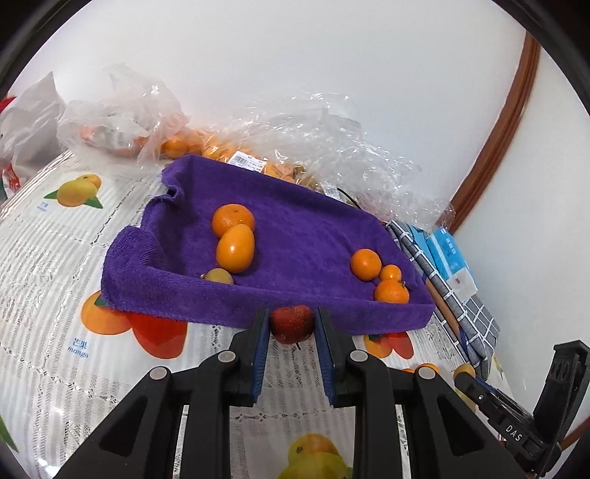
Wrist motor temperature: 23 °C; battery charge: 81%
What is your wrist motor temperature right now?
23 °C
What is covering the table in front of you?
The table is covered with a cloth printed with fruit pictures and lines of text.
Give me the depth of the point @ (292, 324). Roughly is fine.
around 11 centimetres
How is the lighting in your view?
Bright and fairly even.
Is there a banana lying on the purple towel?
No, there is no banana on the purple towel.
